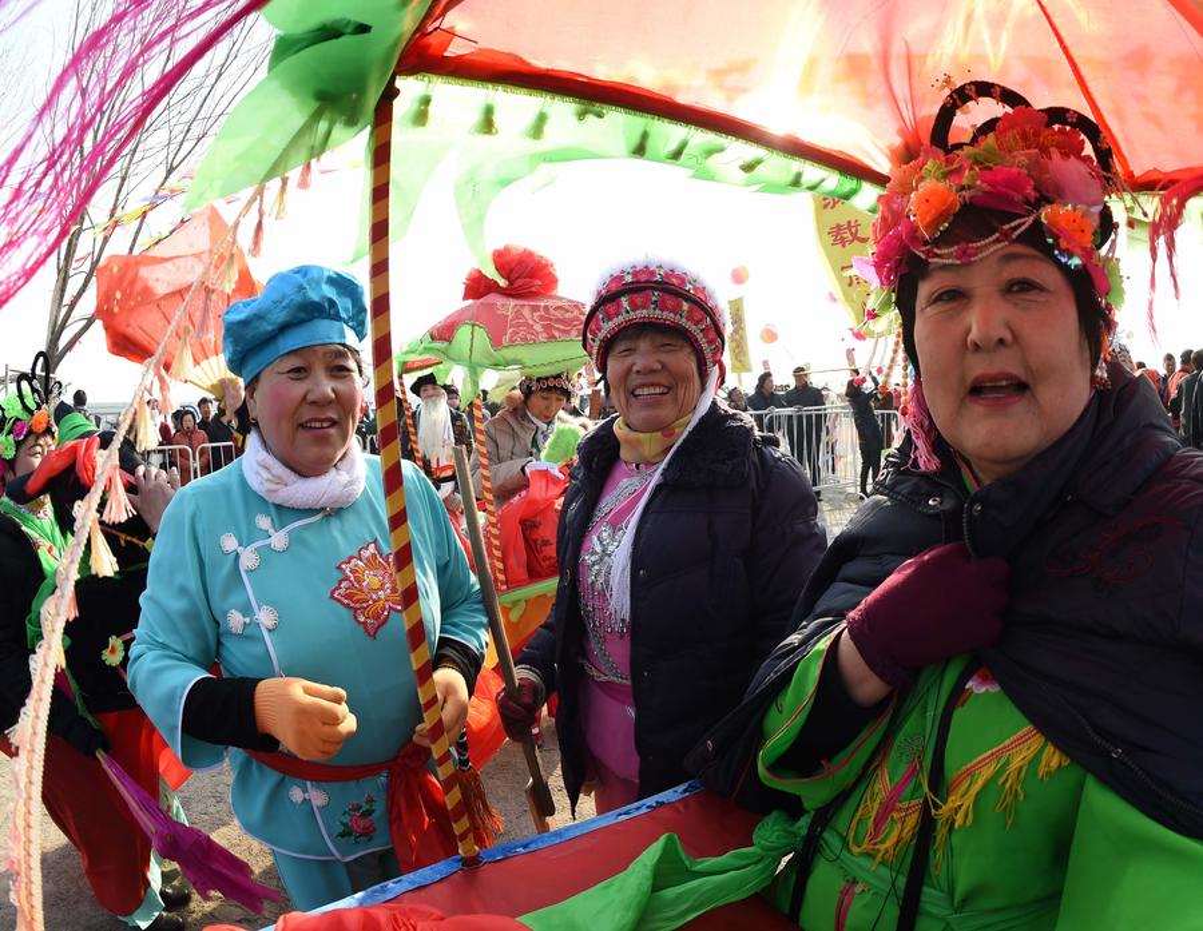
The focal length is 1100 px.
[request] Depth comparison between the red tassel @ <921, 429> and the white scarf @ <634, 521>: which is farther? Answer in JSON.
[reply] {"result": "white scarf"}
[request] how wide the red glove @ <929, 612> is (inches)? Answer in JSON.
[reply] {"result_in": 4.7}
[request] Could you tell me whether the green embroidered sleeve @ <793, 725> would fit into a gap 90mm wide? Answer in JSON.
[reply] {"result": false}
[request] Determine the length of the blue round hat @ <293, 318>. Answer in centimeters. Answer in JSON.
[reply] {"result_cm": 26.0}
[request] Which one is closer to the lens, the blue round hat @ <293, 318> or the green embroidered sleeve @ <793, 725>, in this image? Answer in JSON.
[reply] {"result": "green embroidered sleeve"}
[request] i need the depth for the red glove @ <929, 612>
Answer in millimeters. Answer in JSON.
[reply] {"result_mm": 1230}
